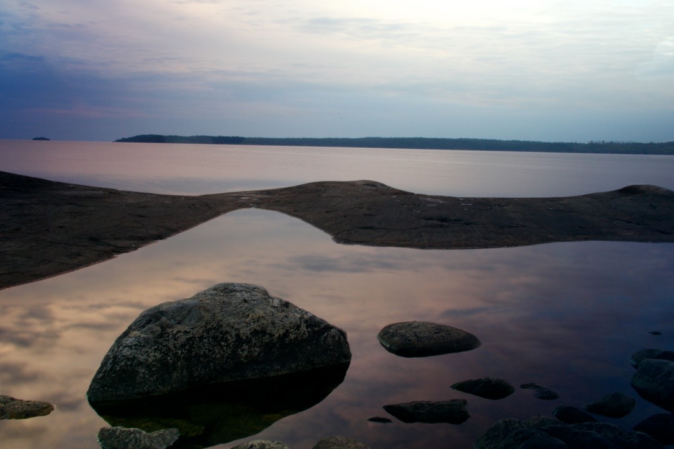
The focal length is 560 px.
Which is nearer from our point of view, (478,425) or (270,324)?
(478,425)

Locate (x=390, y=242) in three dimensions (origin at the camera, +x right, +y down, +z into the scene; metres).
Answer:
(1.11, 0.37, 11.74)

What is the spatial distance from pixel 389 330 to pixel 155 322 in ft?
8.50

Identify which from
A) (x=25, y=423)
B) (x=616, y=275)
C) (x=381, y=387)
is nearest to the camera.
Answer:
(x=25, y=423)

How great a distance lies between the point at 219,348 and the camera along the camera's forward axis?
17.5 ft

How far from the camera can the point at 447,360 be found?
19.3 feet

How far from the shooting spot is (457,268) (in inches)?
385

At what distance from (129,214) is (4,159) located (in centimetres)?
5413

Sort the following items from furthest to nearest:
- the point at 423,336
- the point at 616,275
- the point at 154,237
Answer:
the point at 154,237 → the point at 616,275 → the point at 423,336

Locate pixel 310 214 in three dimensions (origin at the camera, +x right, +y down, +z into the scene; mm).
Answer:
(-715, -254, 14854)

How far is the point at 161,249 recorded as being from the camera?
10777 mm

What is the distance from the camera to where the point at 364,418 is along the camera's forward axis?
15.2 ft

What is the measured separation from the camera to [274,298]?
5.95 m

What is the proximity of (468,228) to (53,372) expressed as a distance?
31.4ft

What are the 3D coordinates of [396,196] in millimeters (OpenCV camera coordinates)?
(1672, -787, 15654)

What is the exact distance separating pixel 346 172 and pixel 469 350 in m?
41.8

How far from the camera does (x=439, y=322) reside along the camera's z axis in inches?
275

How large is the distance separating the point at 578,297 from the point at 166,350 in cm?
598

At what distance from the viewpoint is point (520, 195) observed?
94.7ft

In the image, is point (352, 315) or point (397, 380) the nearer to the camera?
point (397, 380)

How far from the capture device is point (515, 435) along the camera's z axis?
3.83 meters

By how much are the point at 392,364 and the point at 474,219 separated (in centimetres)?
840

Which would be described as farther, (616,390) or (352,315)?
(352,315)
